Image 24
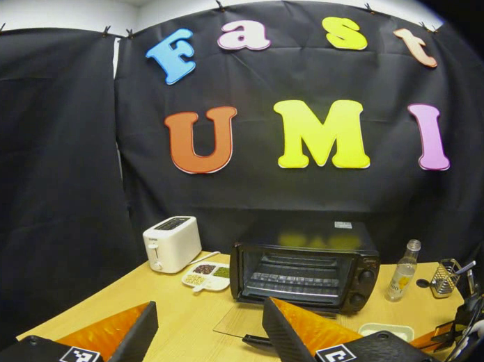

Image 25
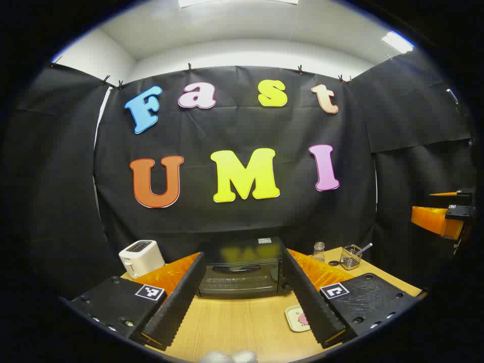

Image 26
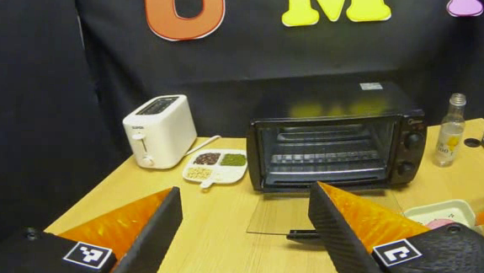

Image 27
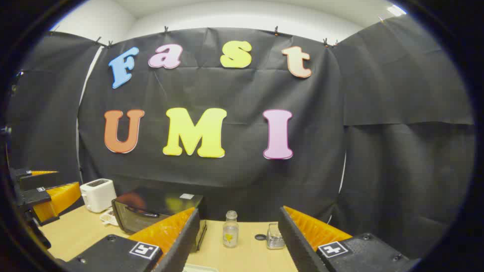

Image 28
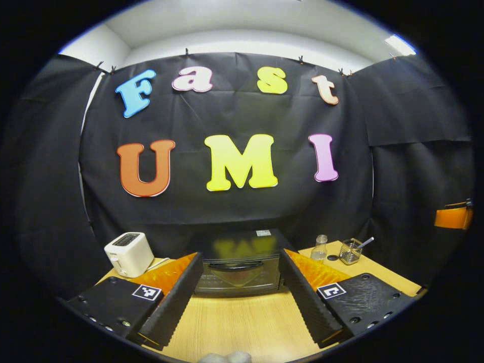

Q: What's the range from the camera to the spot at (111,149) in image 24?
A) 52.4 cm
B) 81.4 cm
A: B
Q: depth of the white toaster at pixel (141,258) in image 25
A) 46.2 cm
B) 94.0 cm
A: A
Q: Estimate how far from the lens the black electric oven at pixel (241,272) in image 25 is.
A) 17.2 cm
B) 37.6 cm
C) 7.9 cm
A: B
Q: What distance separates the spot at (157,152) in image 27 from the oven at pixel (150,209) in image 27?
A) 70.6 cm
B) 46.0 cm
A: B
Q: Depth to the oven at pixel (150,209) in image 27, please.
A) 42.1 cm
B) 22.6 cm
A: A
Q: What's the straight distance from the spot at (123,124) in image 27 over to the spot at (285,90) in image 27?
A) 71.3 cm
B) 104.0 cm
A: B
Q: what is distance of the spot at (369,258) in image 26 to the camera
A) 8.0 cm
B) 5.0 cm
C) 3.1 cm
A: A
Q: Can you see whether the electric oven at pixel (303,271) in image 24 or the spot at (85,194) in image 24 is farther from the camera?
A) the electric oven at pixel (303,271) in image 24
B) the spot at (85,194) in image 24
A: B
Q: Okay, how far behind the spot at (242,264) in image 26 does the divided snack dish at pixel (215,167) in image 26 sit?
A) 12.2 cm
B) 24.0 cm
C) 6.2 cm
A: B
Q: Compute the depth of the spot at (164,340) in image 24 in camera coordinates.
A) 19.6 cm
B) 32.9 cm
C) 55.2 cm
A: B
